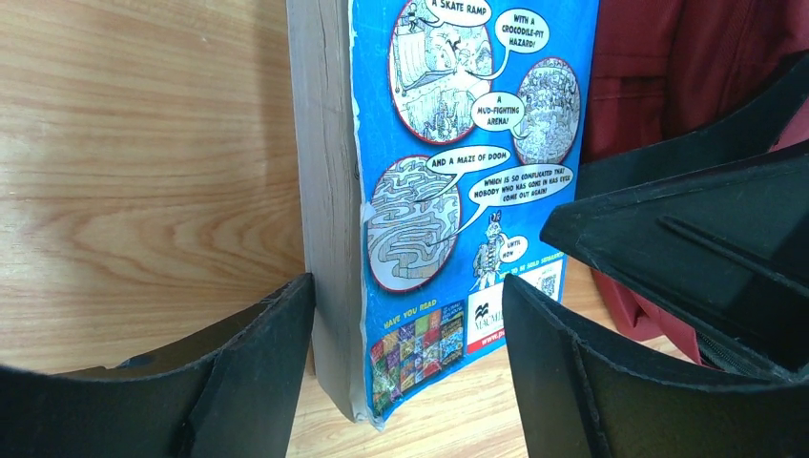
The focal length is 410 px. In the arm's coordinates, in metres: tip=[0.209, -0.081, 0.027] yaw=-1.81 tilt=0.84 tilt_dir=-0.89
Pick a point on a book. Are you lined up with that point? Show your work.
Book: at (439, 93)
Spot straight below the gripper: (408, 281)
Error right in the picture ≈ 0.006 m
Error up in the picture ≈ 0.064 m
Picture right, in the arm's axes = (cos(yaw), sin(yaw)) = (cos(-1.81), sin(-1.81)) = (-0.237, -0.972)
Picture up, in the arm's axes = (-sin(yaw), cos(yaw)) = (0.972, -0.237)
Move = error right · picture right + error up · picture up = 0.006 · (-0.237, -0.972) + 0.064 · (0.972, -0.237) = (0.061, -0.021) m
Target = tip + move = (0.209, -0.081) + (0.061, -0.021) = (0.270, -0.102) m
Length of the move = √(0.061² + (-0.021)²) = 0.065 m
Lined up (within 0.02 m)? 0.065 ≥ 0.02, so no
